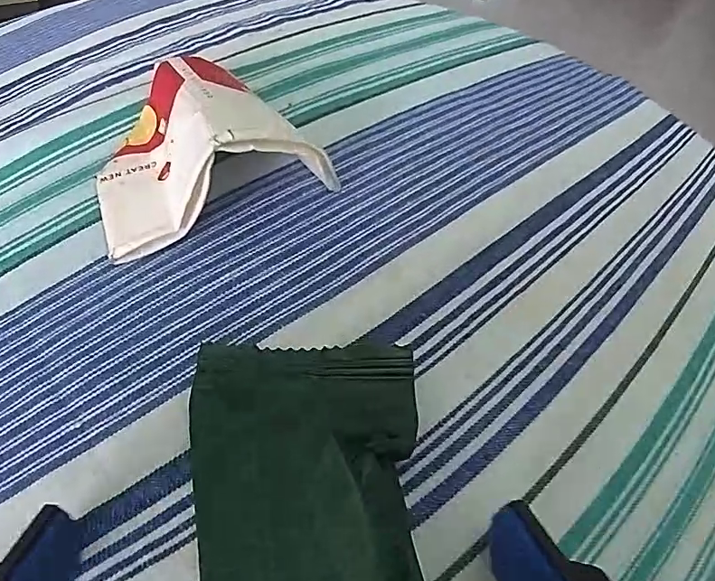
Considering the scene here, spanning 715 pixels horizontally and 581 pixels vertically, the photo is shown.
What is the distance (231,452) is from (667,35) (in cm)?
228.7

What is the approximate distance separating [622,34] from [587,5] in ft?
0.680

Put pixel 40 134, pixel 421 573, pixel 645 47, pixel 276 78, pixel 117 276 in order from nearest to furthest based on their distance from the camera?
1. pixel 421 573
2. pixel 117 276
3. pixel 40 134
4. pixel 276 78
5. pixel 645 47

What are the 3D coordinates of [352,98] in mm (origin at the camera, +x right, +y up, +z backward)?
(0, 78, -218)

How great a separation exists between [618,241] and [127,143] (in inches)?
7.00

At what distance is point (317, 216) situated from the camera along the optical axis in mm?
171

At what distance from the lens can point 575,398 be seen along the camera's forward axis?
0.474 ft

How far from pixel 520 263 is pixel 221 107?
103 mm

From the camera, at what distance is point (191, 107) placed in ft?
0.521

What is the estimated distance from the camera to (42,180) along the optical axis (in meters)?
0.169

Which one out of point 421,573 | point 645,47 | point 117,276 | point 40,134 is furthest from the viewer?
point 645,47

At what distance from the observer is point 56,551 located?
0.290ft

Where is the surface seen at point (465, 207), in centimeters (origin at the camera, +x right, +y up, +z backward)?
(3.6, 2.8, -18.4)

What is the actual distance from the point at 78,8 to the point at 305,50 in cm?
14.6

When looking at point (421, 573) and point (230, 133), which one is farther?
point (230, 133)

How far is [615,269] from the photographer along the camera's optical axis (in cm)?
17.9

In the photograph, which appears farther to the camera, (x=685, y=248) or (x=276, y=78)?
(x=276, y=78)

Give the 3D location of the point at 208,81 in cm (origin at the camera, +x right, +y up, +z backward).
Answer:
(-4.7, 7.1, -17.3)

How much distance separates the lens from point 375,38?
0.840ft

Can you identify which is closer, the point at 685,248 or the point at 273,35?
the point at 685,248

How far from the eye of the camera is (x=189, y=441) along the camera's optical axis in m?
0.121

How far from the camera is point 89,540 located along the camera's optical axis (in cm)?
10.3

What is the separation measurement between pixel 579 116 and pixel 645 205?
0.193 ft
